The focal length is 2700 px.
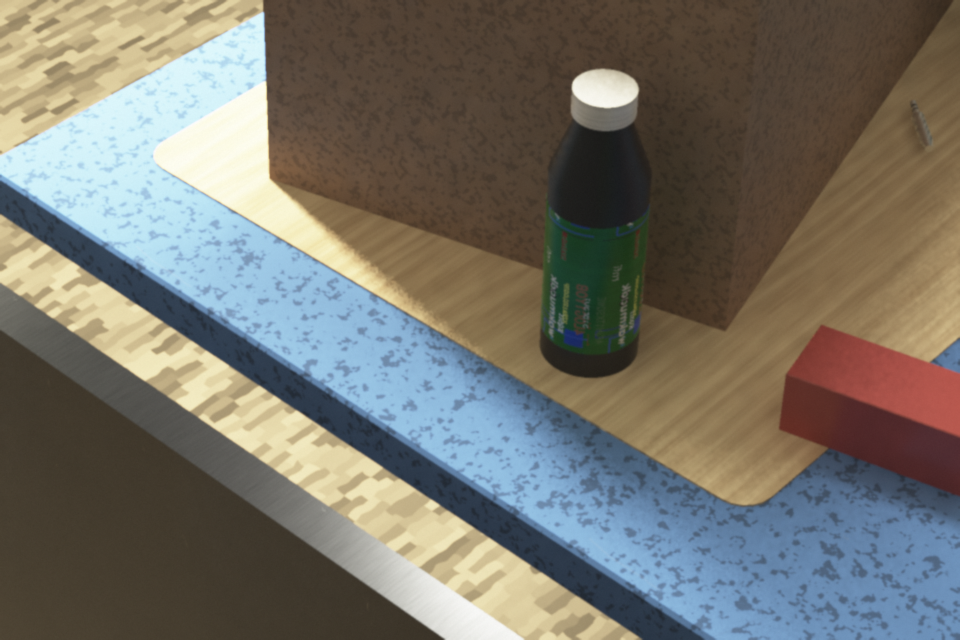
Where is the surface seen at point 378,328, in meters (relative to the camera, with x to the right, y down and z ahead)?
(-0.050, 0.004, 1.328)

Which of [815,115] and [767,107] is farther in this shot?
[815,115]

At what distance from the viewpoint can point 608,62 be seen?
126.6 centimetres

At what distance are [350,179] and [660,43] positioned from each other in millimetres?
215

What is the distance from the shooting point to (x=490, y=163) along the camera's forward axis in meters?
1.338

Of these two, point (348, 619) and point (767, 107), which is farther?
point (767, 107)

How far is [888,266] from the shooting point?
1.373 metres

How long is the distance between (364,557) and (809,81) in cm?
41.9

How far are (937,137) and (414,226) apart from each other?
0.294 metres

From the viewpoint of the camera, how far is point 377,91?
1345 mm

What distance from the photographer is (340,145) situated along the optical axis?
1.379 m

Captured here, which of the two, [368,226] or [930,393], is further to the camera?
[368,226]

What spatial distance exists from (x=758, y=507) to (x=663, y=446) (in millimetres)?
57

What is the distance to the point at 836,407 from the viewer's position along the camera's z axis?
1249 millimetres

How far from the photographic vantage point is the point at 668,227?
4.292 ft

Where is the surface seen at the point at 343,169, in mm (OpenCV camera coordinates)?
(-70, -77, 1388)

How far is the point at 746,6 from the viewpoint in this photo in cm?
121.1
